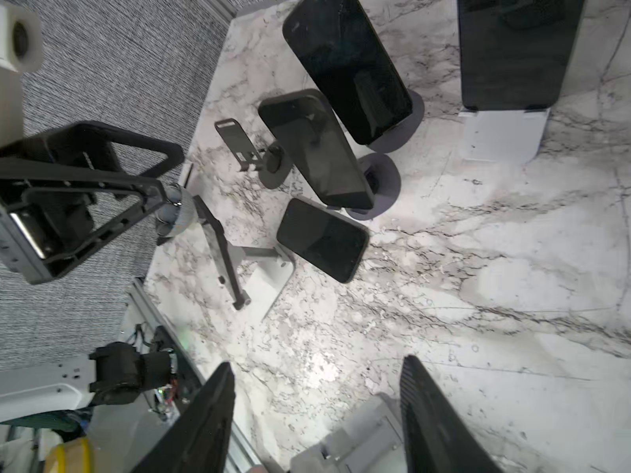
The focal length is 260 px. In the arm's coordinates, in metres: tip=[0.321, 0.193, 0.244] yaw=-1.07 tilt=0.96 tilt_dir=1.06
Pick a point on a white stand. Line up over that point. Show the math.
White stand: at (503, 133)
Going straight down, the gripper lands at: (436, 335)
Error right in the picture: about 0.090 m
Error up in the picture: about 0.177 m
Picture right, in the arm's axes = (cos(yaw), sin(yaw)) = (cos(-1.07), sin(-1.07)) = (0.480, -0.877)
Picture up, in the arm's axes = (-sin(yaw), cos(yaw)) = (0.877, 0.480)
Move = error right * picture right + error up * picture up = 0.090 * (0.480, -0.877) + 0.177 * (0.877, 0.480) = (0.198, 0.006) m
Goal = tip + move = (0.321, 0.193) + (0.198, 0.006) = (0.519, 0.199) m
Distance to move = sqrt(0.198^2 + 0.006^2) = 0.198 m
Lined up to begin with (within 0.02 m)? 0.198 >= 0.02, so no
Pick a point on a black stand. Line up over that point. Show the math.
Black stand: at (395, 142)
Going straight down, the gripper lands at: (436, 335)
Error right in the picture: about -0.015 m
Error up in the picture: about 0.217 m
Picture right, in the arm's axes = (cos(yaw), sin(yaw)) = (cos(-1.07), sin(-1.07)) = (0.480, -0.877)
Picture up, in the arm's axes = (-sin(yaw), cos(yaw)) = (0.877, 0.480)
Move = error right * picture right + error up * picture up = -0.015 * (0.480, -0.877) + 0.217 * (0.877, 0.480) = (0.183, 0.117) m
Goal = tip + move = (0.321, 0.193) + (0.183, 0.117) = (0.504, 0.310) m
Distance to move = sqrt(0.183^2 + 0.117^2) = 0.217 m
Lined up to begin with (within 0.02 m)? 0.217 >= 0.02, so no
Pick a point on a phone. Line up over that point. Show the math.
Phone: at (314, 232)
Going straight down, the gripper lands at: (436, 335)
Error right in the picture: about -0.144 m
Error up in the picture: about 0.127 m
Picture right, in the arm's axes = (cos(yaw), sin(yaw)) = (cos(-1.07), sin(-1.07)) = (0.480, -0.877)
Picture up, in the arm's axes = (-sin(yaw), cos(yaw)) = (0.877, 0.480)
Move = error right * picture right + error up * picture up = -0.144 * (0.480, -0.877) + 0.127 * (0.877, 0.480) = (0.042, 0.187) m
Goal = tip + move = (0.321, 0.193) + (0.042, 0.187) = (0.363, 0.380) m
Distance to move = sqrt(0.042^2 + 0.187^2) = 0.192 m
Lined up to begin with (within 0.02 m)? 0.192 >= 0.02, so no
